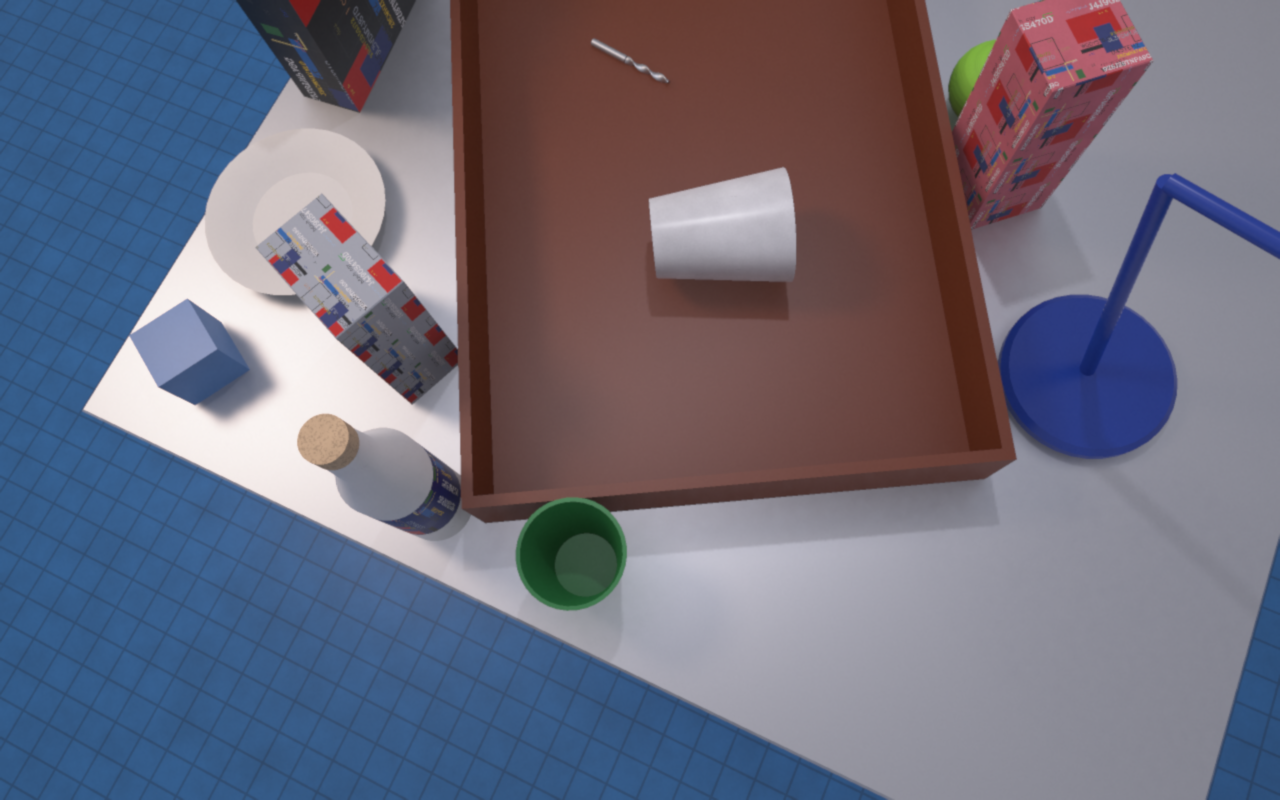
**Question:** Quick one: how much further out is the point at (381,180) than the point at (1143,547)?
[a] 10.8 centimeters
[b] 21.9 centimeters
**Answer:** [a]

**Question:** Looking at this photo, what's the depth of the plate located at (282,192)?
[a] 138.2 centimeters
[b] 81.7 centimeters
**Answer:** [b]

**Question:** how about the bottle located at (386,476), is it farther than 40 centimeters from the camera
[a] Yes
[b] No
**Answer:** [a]

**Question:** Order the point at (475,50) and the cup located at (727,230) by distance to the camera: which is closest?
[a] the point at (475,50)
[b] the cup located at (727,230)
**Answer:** [b]

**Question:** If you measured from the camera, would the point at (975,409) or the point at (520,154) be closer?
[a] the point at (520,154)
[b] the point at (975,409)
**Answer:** [b]

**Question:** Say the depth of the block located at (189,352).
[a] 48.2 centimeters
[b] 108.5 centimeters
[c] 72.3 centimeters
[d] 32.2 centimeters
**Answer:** [c]

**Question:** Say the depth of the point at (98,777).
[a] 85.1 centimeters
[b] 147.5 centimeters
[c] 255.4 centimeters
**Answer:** [b]

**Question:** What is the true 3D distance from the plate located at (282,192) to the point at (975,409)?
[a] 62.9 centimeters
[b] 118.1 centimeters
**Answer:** [a]

